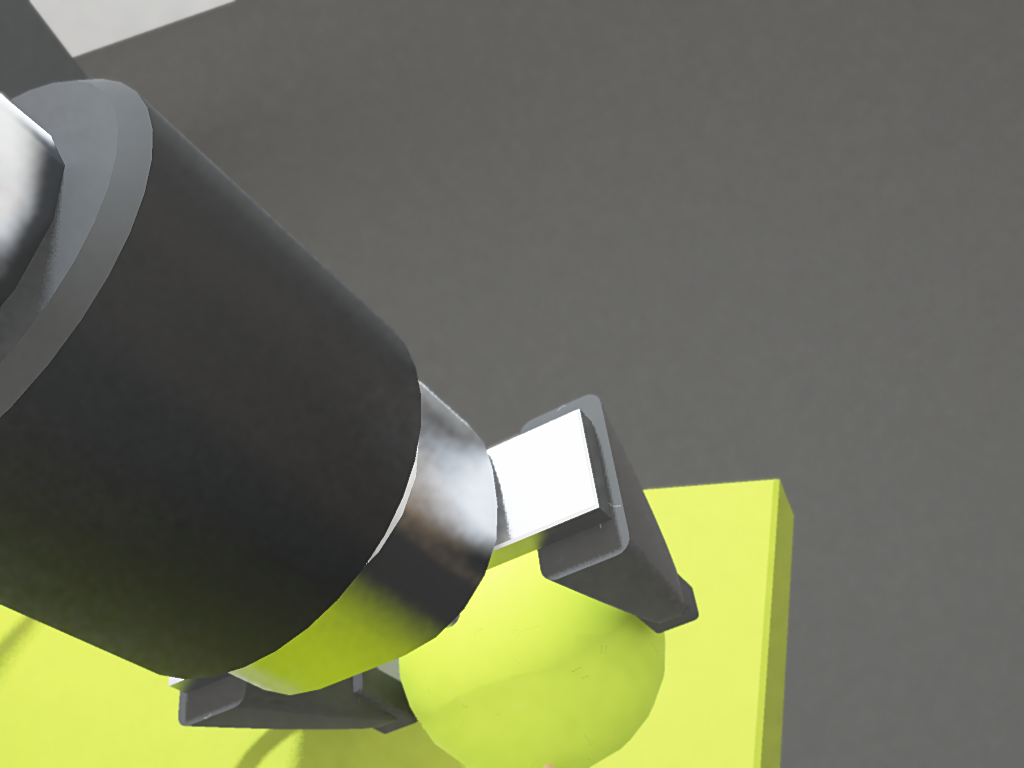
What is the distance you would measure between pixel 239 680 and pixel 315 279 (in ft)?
0.322

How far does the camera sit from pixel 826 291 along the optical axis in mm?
1681

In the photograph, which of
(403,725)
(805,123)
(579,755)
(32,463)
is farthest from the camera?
(805,123)

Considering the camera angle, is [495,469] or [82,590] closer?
[82,590]

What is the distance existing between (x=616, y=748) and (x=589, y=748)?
0.036ft

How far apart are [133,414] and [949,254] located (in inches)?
65.00

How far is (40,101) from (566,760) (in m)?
0.171

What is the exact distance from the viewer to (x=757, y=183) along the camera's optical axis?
6.287ft

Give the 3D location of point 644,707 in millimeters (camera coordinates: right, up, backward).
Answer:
(30, -73, -254)

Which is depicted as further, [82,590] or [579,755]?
[579,755]

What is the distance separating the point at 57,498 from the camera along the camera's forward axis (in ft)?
0.454

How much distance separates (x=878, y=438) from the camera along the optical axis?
1.466m

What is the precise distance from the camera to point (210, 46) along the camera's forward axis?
11.087 ft

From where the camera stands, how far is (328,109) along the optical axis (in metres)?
2.770

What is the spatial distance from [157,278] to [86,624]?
5.5 centimetres

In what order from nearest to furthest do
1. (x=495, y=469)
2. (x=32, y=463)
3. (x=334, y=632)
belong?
(x=32, y=463), (x=334, y=632), (x=495, y=469)

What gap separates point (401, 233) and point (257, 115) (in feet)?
2.876

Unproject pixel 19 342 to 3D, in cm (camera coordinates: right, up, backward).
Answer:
(-5.6, 0.5, -12.9)

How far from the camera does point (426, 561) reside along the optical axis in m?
0.187

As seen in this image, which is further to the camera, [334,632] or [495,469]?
[495,469]

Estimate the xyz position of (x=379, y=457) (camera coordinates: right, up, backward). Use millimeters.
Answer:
(-20, -11, -171)

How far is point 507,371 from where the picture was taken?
1.847 m

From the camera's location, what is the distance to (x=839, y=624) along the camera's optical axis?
1.313 meters
